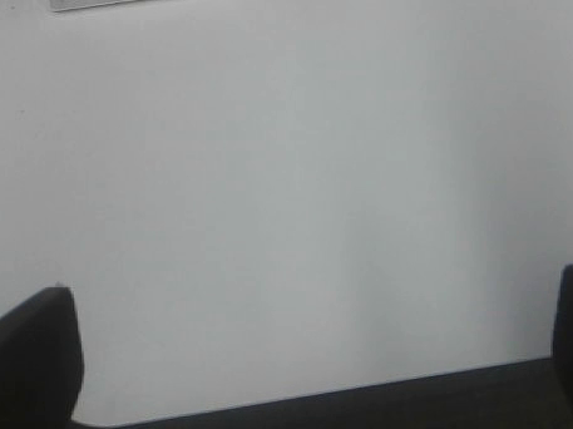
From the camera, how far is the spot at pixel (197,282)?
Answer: 36.3 centimeters
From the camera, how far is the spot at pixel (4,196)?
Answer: 38.0 centimeters
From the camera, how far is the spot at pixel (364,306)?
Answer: 35.5 centimeters
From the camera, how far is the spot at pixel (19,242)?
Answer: 37.4 centimeters
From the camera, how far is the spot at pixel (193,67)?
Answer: 39.1 centimeters
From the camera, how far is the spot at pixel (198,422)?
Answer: 34.9 centimeters
